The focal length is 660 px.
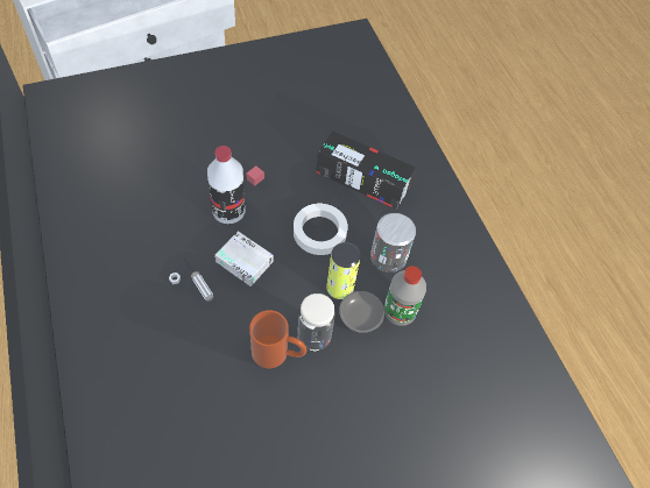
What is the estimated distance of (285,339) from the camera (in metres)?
1.145

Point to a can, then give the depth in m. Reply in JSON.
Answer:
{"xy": [343, 269], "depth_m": 1.188}

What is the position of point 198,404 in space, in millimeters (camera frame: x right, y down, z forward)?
(-222, 282, 1169)

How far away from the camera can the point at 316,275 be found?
1.318 meters

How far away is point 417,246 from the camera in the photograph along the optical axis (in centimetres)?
136.8

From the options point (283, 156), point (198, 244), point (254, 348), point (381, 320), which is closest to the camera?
point (254, 348)

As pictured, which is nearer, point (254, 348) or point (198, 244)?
point (254, 348)

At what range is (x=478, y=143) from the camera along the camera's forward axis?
255.8 cm

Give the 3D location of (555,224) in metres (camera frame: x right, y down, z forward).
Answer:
(0.817, -0.072, 2.383)

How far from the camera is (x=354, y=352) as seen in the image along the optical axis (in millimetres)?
1239

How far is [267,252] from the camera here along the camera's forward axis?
1304 millimetres

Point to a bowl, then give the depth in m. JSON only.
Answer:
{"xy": [361, 311], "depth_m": 1.279}

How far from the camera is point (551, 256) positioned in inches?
90.96

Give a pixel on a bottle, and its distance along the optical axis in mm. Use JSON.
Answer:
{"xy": [226, 186], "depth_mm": 1256}

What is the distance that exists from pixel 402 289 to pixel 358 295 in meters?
0.128

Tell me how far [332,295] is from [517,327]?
0.358 metres

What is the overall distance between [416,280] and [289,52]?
2.531 feet

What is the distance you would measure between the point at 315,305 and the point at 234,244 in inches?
9.85

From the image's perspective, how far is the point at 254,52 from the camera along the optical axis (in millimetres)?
1636

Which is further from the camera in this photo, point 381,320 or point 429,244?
point 429,244
